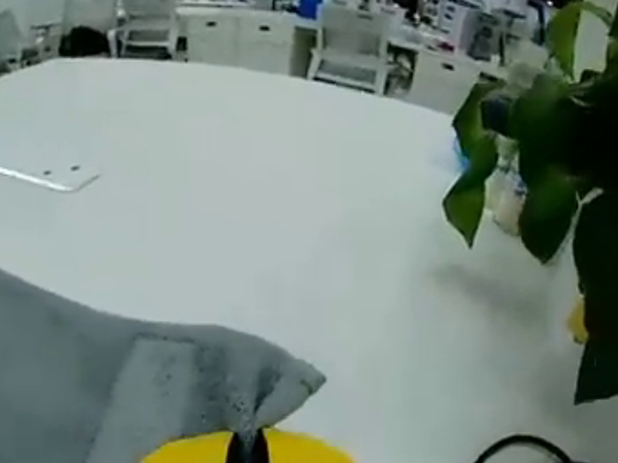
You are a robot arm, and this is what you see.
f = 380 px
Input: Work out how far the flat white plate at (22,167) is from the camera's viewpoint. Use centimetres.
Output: 36.3 centimetres
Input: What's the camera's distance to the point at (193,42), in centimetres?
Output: 256.0 centimetres
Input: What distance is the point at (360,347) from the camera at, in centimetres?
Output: 24.4 centimetres
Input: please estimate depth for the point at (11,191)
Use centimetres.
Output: 32.1 centimetres
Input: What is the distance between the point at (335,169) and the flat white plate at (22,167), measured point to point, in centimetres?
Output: 38.0 centimetres
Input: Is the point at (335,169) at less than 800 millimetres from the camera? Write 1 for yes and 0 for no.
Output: 1
